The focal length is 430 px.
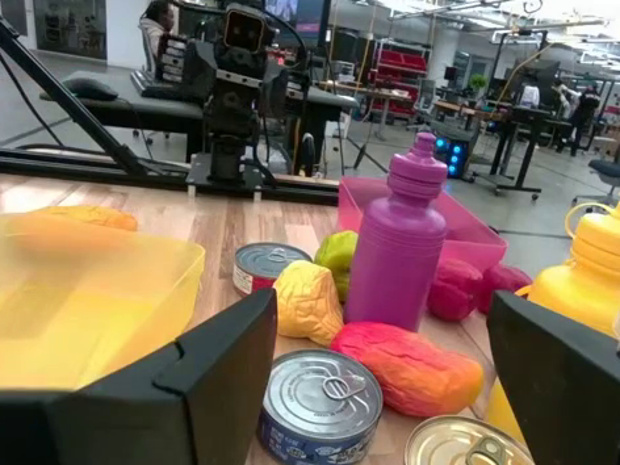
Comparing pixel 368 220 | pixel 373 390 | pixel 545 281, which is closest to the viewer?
pixel 545 281

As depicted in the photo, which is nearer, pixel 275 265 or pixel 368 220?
pixel 368 220

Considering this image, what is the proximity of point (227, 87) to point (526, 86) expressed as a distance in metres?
4.55

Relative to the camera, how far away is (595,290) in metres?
0.24

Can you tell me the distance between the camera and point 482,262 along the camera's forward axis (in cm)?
51.7

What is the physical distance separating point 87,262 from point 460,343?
0.39 metres

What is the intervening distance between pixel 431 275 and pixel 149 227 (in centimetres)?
38.1

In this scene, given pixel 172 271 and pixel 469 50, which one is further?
pixel 469 50

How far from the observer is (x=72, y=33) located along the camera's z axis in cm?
490.0

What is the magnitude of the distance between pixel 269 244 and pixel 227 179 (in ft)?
0.89

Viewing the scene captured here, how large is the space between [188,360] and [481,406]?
0.34m

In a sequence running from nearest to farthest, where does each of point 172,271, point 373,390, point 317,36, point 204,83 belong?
point 373,390 < point 172,271 < point 204,83 < point 317,36

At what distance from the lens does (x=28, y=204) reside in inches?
23.34

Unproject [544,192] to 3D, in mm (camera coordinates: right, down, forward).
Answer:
(2728, -466, 4735)

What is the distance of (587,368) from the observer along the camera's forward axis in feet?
0.21

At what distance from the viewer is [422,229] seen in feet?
1.15

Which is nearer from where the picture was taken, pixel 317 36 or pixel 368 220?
pixel 368 220

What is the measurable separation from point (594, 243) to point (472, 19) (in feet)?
18.30

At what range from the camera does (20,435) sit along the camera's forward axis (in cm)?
3.8

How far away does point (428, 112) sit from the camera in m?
5.03

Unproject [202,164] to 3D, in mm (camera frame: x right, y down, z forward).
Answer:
(-191, -122, 784)

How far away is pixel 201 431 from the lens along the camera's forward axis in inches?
2.56

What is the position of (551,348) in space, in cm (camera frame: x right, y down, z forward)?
(4.5, 2.1, 7.5)
